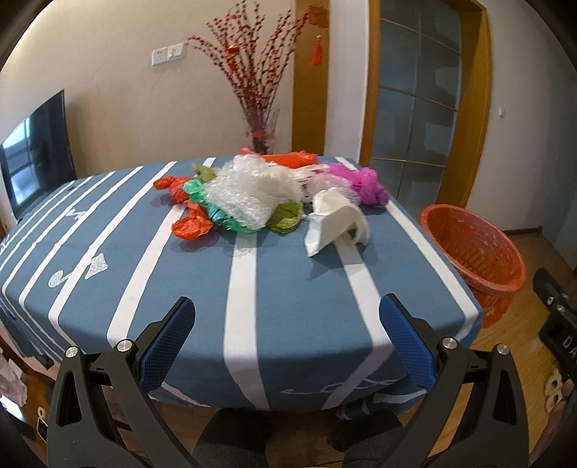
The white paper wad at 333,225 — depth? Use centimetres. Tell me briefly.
The camera is 24.1 cm from the white paper wad at 333,225.
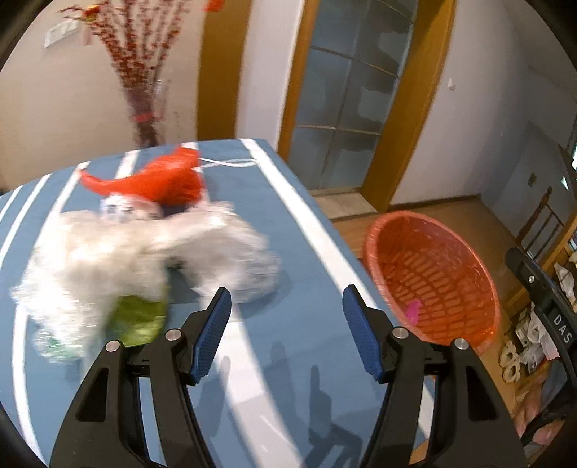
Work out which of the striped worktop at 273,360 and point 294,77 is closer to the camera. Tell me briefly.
The striped worktop at 273,360 is closer.
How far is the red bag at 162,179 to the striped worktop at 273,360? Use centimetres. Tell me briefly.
Just about 21.5 cm.
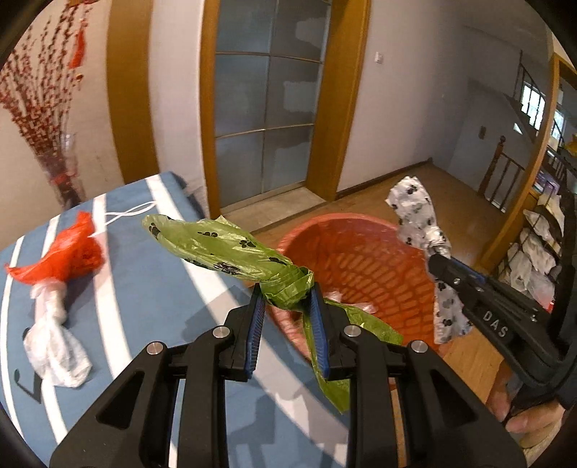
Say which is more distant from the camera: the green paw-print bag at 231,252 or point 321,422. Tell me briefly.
Point 321,422 sits farther back.
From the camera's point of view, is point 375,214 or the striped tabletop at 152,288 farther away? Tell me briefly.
point 375,214
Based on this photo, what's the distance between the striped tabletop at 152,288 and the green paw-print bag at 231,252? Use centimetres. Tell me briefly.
Estimated: 17.5 cm.
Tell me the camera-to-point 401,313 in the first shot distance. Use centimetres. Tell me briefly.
Depth: 8.8 cm.
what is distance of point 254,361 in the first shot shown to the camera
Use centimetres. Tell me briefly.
16.5 cm.
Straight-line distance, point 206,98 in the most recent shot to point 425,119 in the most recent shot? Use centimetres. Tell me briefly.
Around 266.3 cm, point to point.
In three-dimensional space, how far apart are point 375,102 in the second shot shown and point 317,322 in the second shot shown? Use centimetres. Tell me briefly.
About 160.7 cm.
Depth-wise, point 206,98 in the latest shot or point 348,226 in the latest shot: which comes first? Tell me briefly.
Point 348,226 in the latest shot is closest.
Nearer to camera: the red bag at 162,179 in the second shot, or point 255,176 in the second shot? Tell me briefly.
That would be the red bag at 162,179 in the second shot.
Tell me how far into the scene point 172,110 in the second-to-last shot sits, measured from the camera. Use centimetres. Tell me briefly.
About 65.7 cm from the camera.
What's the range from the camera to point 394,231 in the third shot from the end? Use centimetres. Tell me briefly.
About 32.6 cm.
